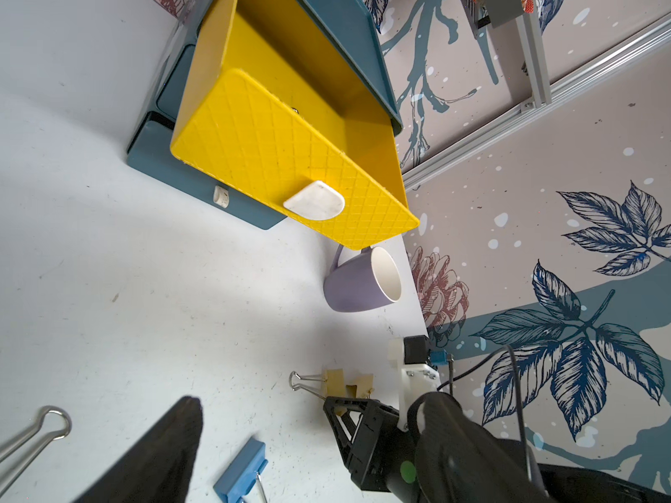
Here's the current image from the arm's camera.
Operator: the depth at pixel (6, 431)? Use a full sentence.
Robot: Pixel (6, 431) lies at roughly 165 mm from the camera.
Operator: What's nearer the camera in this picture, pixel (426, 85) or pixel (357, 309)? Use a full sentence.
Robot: Between pixel (426, 85) and pixel (357, 309), the one more in the foreground is pixel (357, 309).
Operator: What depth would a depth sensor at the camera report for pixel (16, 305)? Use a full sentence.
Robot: From where the picture was taken, pixel (16, 305) is about 185 mm away.
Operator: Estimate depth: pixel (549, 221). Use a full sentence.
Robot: From the lens, pixel (549, 221) is about 691 mm away.
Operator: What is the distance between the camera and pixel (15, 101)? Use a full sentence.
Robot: The distance from the camera to pixel (15, 101) is 221 mm.
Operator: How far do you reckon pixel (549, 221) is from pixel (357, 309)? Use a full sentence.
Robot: Taking depth into account, pixel (549, 221) and pixel (357, 309) are 541 mm apart.
